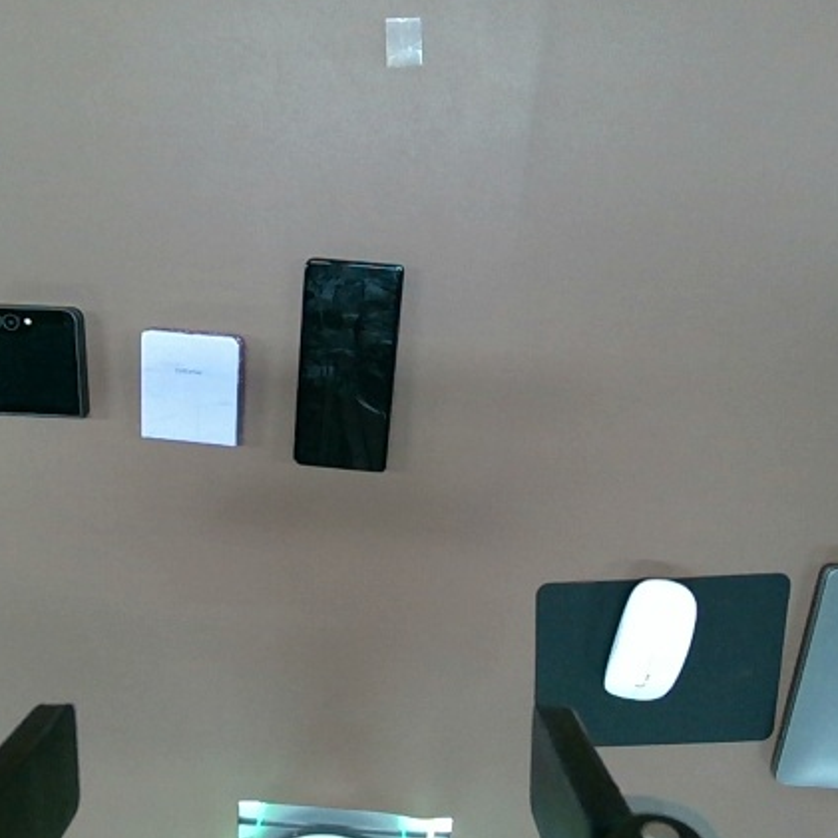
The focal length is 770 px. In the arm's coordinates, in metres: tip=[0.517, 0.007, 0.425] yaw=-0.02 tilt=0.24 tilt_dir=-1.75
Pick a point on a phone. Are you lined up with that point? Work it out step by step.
Phone: pixel (351, 323)
Going straight down, the gripper lands at: (362, 333)
Offset right in the image ≈ -0.008 m
Offset up in the image ≈ 0.008 m
Image right, in the arm's axes = (cos(yaw), sin(yaw)) = (cos(-0.02), sin(-0.02)) = (1.000, -0.020)
Image up, in the arm's axes = (-sin(yaw), cos(yaw)) = (0.020, 1.000)
Move = offset right × image right + offset up × image up = -0.008 × (1.000, -0.020) + 0.008 × (0.020, 1.000) = (-0.008, 0.008) m
Target = tip + move = (0.517, 0.007) + (-0.008, 0.008) = (0.509, 0.015) m
Distance to move = √((-0.008)² + 0.008²) = 0.011 m
Lined up (within 0.02 m)? 0.011 < 0.02, so yes
